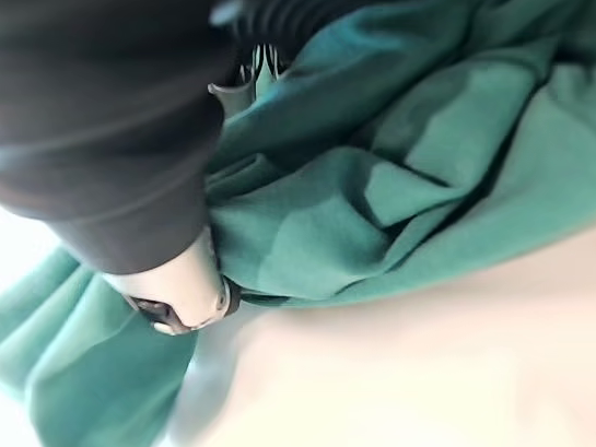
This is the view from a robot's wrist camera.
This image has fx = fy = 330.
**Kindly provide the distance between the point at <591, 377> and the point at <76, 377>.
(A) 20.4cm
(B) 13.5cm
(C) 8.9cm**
(A) 20.4cm

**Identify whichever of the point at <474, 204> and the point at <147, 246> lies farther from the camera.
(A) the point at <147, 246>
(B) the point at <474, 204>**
(B) the point at <474, 204>

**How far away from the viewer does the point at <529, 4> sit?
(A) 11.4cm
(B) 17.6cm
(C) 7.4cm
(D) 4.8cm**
(A) 11.4cm

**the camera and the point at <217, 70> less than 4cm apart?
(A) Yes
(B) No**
(B) No

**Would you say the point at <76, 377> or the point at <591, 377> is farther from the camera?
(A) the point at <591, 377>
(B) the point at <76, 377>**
(A) the point at <591, 377>

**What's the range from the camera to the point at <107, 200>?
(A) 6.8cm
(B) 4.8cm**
(A) 6.8cm

